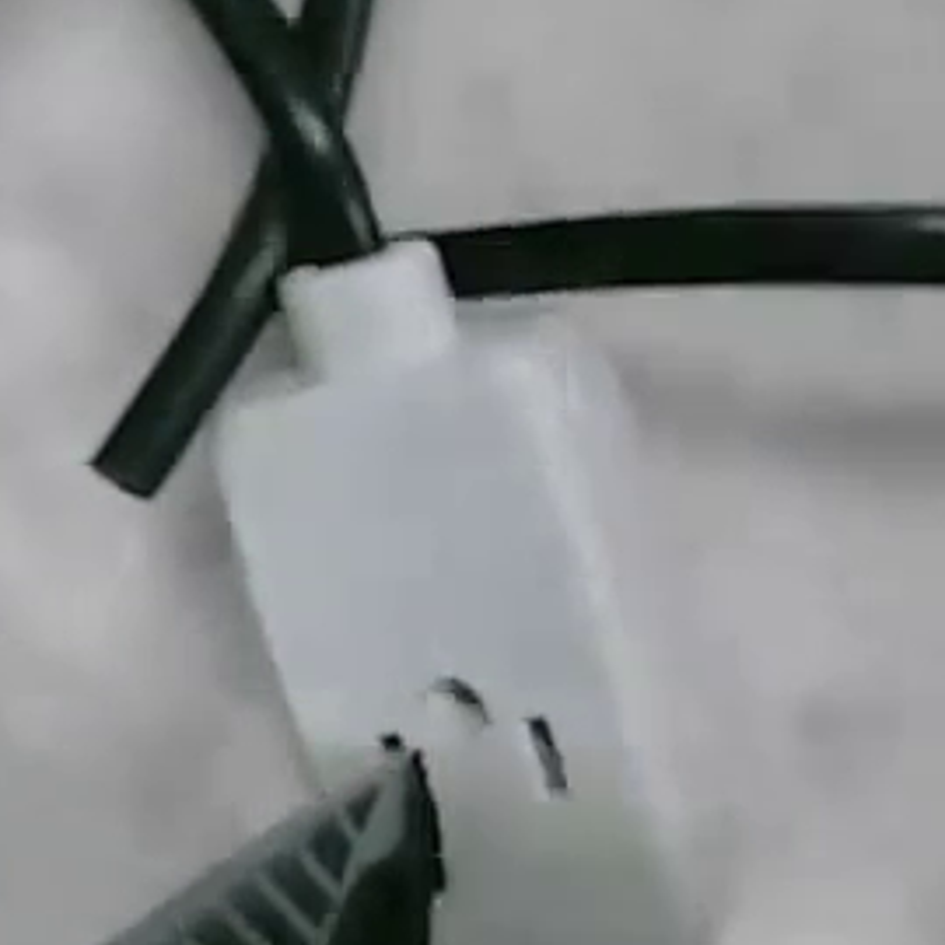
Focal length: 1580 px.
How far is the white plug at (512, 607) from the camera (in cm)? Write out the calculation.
Real size ≈ 3.2 cm
Edge pixels: (274, 657), (644, 581)
Apparent size = sqrt((644 - 274)^2 + (657 - 581)^2) = 378 px
Depth = focal length * real size / apparent size = 1580 * 3.2 / 378 = 13.4 cm
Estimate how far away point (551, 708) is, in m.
0.131
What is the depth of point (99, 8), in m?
0.124
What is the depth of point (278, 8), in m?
0.122
